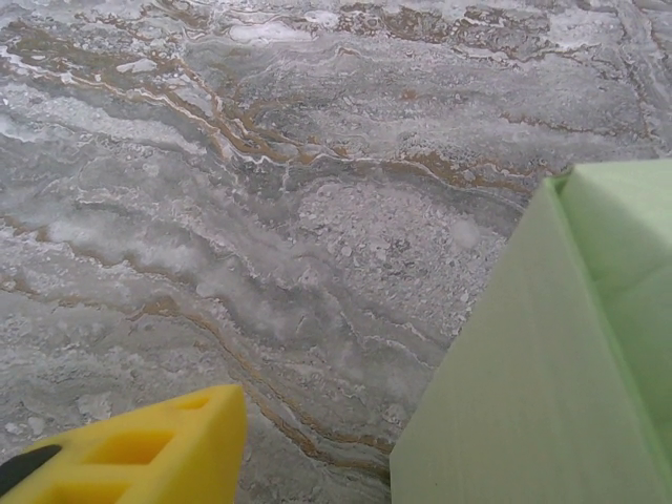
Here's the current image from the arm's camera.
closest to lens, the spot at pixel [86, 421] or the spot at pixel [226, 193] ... The spot at pixel [86, 421].
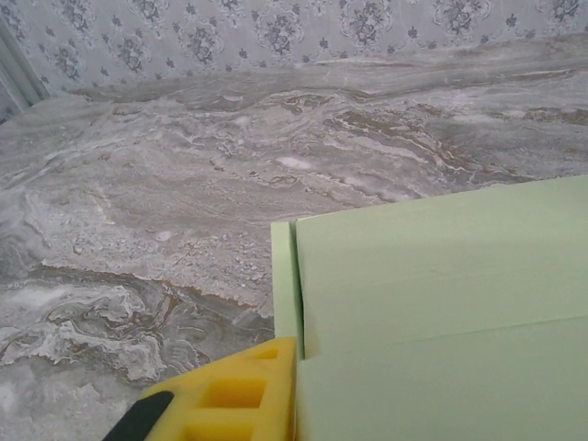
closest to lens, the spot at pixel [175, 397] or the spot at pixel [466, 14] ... The spot at pixel [175, 397].
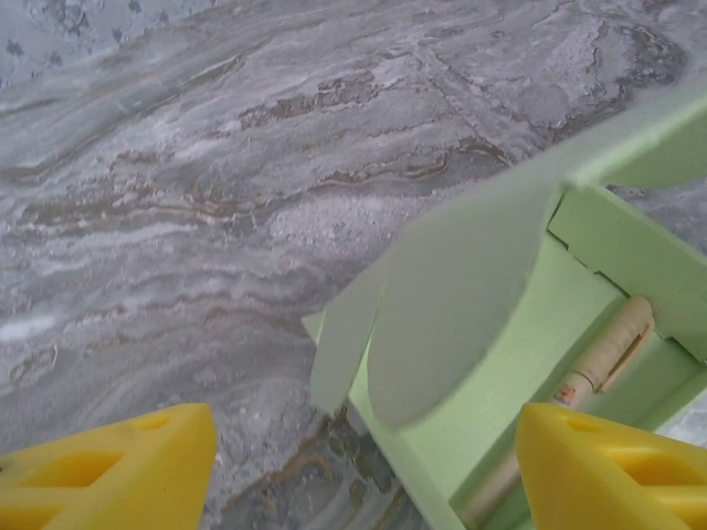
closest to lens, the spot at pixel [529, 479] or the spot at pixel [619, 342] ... The spot at pixel [529, 479].
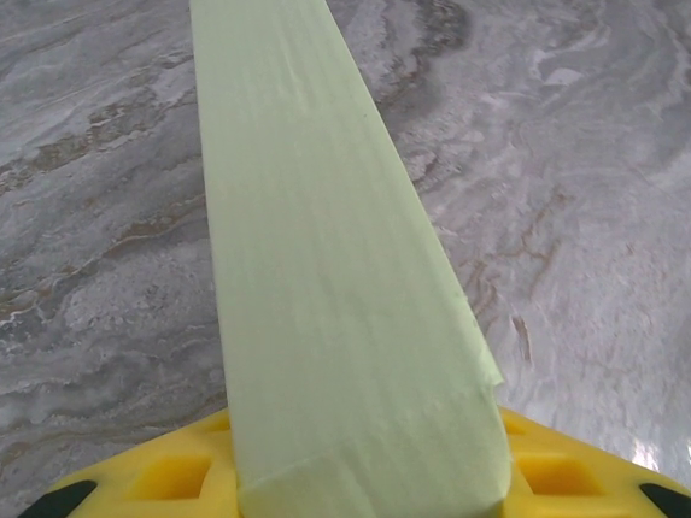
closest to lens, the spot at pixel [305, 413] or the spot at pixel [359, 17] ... The spot at pixel [305, 413].
